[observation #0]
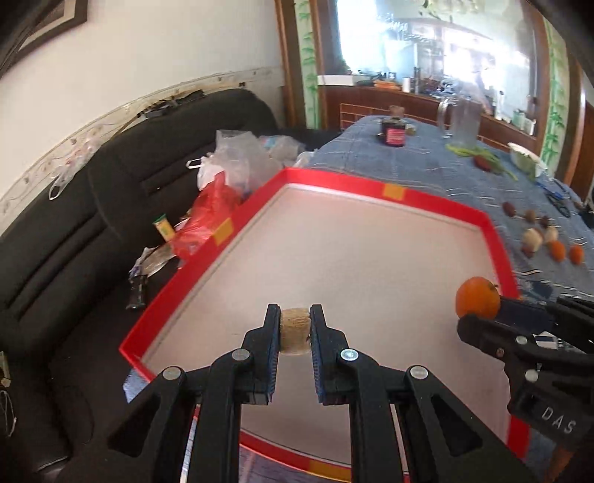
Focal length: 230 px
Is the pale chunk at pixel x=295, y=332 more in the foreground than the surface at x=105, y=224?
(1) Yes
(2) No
(1) Yes
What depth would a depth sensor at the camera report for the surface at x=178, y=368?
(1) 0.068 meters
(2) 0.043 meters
(1) 0.068 meters
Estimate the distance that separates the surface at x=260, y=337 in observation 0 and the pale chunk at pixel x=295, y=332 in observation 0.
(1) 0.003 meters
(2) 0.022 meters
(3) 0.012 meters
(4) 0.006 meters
(2) 0.022 meters
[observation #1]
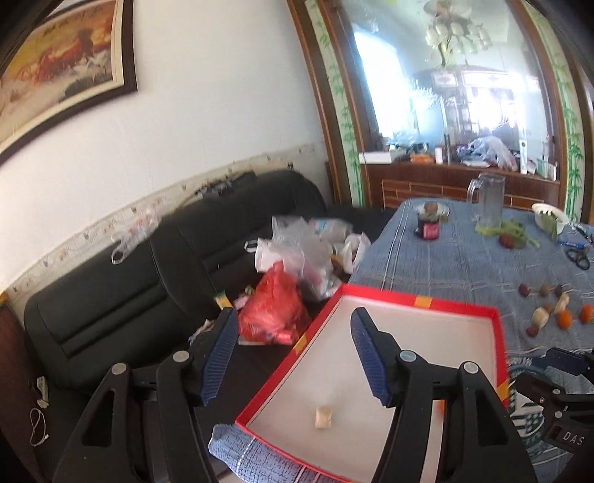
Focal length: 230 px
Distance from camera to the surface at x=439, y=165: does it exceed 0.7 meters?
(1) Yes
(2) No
(1) Yes
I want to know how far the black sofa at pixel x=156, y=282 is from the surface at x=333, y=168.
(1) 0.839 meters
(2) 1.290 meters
(2) 1.290 meters
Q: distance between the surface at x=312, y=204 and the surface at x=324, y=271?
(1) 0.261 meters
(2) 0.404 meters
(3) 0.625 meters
(3) 0.625 meters
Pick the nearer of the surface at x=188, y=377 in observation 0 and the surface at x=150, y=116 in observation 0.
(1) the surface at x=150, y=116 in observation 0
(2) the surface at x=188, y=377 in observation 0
(2) the surface at x=188, y=377 in observation 0
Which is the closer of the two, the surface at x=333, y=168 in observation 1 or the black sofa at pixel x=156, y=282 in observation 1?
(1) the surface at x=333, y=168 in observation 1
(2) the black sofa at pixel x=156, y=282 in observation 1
(2) the black sofa at pixel x=156, y=282 in observation 1
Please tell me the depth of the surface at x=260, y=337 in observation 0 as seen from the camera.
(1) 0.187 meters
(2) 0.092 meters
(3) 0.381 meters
(2) 0.092 meters
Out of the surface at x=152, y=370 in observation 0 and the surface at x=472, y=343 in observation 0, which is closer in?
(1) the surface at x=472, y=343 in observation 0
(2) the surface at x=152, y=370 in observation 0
(1) the surface at x=472, y=343 in observation 0
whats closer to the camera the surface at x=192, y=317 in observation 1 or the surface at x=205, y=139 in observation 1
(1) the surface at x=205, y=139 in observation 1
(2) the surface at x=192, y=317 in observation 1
(2) the surface at x=192, y=317 in observation 1
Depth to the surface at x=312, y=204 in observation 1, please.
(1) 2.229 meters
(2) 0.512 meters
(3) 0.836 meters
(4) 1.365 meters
(4) 1.365 meters
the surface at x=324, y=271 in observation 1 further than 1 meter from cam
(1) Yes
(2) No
(2) No
